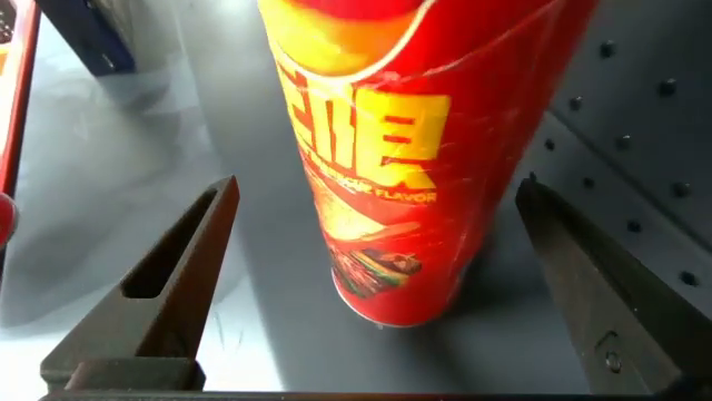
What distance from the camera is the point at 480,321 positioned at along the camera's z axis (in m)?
0.175

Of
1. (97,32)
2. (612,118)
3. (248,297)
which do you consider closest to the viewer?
(612,118)

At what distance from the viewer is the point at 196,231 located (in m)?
0.093

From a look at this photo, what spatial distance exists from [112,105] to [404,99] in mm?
293

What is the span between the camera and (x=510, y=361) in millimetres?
165

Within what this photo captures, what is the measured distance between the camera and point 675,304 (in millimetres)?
72

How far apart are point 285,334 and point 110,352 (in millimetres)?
123

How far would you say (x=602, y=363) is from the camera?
0.261 ft

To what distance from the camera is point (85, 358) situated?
63 millimetres

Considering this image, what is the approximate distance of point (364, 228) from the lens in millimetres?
98

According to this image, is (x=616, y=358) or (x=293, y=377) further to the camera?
(x=293, y=377)

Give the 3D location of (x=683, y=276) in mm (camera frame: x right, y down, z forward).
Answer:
(125, 29, 137)

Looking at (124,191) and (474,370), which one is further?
(124,191)

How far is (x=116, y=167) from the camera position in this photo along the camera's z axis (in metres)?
0.242

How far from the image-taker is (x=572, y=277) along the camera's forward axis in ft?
0.295

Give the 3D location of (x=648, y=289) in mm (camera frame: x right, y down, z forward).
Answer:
(62, 19, 75)

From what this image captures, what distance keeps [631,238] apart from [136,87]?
0.336 metres

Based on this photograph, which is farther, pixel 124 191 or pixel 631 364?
pixel 124 191

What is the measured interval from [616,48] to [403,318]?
0.130 m

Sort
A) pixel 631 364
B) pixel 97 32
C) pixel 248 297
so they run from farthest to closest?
pixel 97 32 → pixel 248 297 → pixel 631 364

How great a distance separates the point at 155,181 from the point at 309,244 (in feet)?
0.375

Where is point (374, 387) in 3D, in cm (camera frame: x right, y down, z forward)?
(0.9, 8.5, 16.5)
